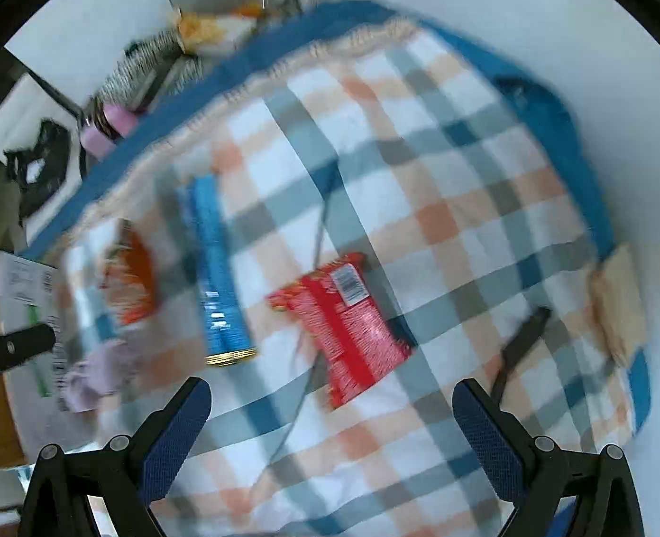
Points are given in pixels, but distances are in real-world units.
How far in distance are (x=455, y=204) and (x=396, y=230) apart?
0.051 m

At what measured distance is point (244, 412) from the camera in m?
0.201

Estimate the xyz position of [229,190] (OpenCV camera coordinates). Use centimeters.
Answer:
(-8.1, -6.4, 22.5)

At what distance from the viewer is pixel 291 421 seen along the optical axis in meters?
0.193

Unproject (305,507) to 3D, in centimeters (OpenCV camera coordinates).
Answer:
(-2.0, 18.9, 17.7)

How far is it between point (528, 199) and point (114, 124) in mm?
1092

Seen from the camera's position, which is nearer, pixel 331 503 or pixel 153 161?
pixel 331 503

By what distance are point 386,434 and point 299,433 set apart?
0.208 feet

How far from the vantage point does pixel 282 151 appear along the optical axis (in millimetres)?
222

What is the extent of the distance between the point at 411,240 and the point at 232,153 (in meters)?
0.164

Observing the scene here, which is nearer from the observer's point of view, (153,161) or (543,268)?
(543,268)

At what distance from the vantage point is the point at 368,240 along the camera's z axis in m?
0.203

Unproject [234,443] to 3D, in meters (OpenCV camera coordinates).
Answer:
(-0.079, 0.141, 0.200)

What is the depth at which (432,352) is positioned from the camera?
0.187 metres

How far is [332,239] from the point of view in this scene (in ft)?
0.674

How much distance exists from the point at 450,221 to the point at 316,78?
17.4cm

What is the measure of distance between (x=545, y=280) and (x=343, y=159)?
18.5 centimetres

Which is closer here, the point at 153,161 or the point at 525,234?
the point at 525,234

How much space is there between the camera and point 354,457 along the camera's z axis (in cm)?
17.8

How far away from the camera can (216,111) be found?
9.51 inches

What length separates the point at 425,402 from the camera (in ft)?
0.591
